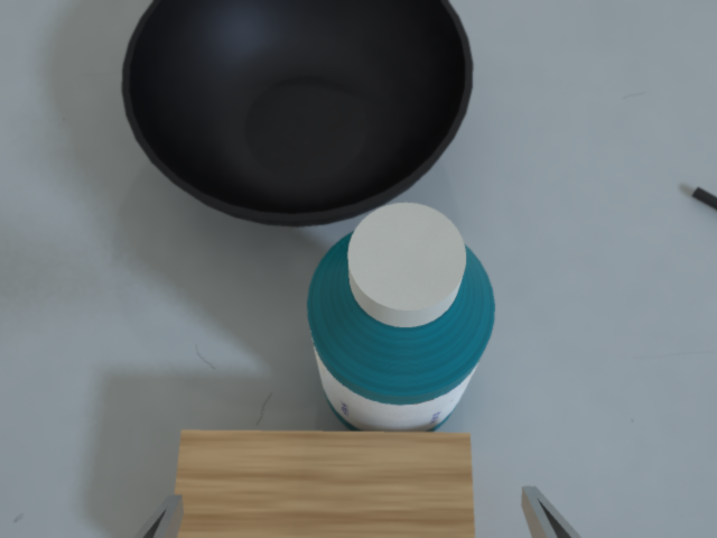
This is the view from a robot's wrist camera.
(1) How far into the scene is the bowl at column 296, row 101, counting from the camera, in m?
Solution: 0.338m or so.
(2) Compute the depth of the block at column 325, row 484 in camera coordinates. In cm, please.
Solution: Estimated at 24.1cm.
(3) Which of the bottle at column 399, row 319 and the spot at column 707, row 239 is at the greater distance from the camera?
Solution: Looks like the spot at column 707, row 239.
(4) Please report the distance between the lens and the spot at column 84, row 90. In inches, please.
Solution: Approximately 13.7in.
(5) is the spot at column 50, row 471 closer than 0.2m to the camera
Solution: no
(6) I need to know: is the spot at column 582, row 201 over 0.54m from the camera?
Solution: no
